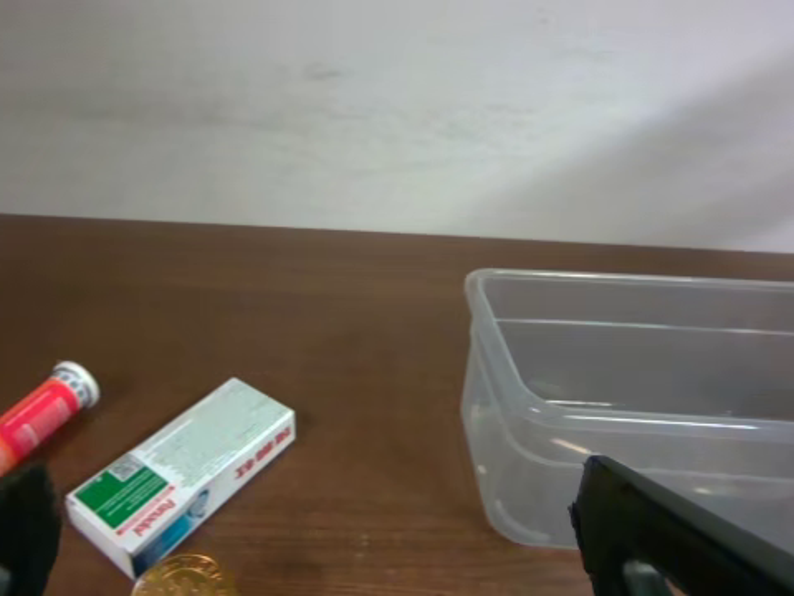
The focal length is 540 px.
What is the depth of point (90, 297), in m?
0.491
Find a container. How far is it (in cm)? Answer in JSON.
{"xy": [672, 373], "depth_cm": 35.3}
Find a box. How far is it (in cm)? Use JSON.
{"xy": [153, 495], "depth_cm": 26.8}
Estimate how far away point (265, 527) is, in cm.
28.5
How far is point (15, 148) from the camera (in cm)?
61.5
